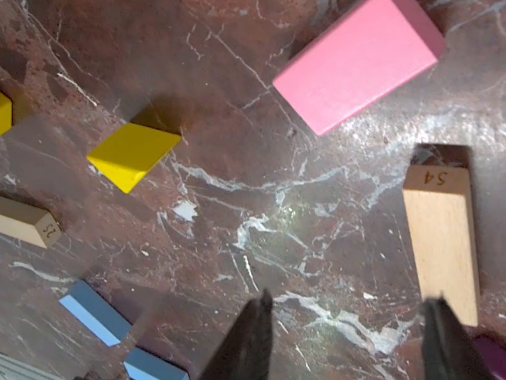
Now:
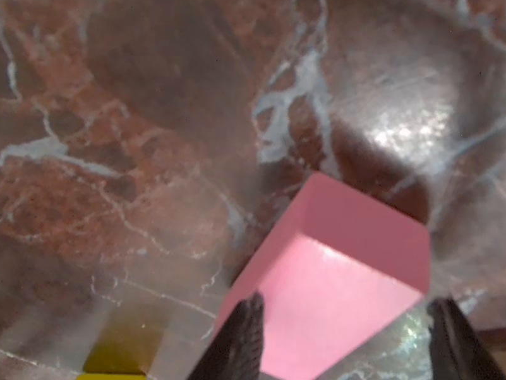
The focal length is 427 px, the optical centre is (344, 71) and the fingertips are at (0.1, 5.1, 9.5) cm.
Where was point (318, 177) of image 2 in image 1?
out of view
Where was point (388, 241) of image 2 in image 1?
[424, 27]
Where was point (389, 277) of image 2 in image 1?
[420, 41]
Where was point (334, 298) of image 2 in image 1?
[372, 56]
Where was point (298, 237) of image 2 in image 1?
[373, 2]
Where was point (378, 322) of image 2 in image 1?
[393, 82]
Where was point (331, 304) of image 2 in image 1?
[368, 62]
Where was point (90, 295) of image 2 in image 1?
[182, 43]
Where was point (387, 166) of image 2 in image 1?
out of view
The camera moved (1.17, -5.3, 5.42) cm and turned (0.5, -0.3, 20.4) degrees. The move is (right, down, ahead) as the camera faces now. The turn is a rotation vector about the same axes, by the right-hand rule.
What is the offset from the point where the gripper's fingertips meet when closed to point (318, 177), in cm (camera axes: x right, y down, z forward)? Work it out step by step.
In image 1: out of view, so can't triangulate
Depth ≈ 8.9 cm
Right of the camera = (x − centre x) × depth ÷ focal length = (318 − 344) × 8.9 ÷ 427 = -0.5 cm
Down from the camera = (y − centre y) × depth ÷ focal length = (177 − 71) × 8.9 ÷ 427 = 2.2 cm
Offset = (right, down, depth) − fingertips = (-0.5, 2.2, 8.9) − (0.1, 5.1, 9.5) = (-0.6, -2.9, -0.6) cm
Would closing now pinch that exact spot? no
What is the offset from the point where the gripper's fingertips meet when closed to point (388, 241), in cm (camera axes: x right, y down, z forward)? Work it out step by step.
In image 1: (424, 27)
Lens distortion: small
With the camera's turn undone = (424, 27) rotated by (-0.5, 0.3, -20.4) degrees = (406, 5)
Disparity in y = 5 − 241 = -236 px
Pixels from centre = 5 − 71 = -66 px
Depth = (focal length × move down − pixels from centre × move ahead) ÷ disparity = (427 × (-5.3) − (-66) × 5.42) ÷ (-236) = (-2263.1 − (-357.72)) ÷ (-236) = -1905.38 ÷ (-236) = 8.1 cm
Right of the camera ≈ 0.8 cm
Down from the camera ≈ 3.0 cm
Offset = (right, down, depth) − fingertips = (0.8, 3.0, 8.1) − (0.1, 5.1, 9.5) = (0.7, -2.1, -1.4) cm
Would closing now pinch that exact spot? no
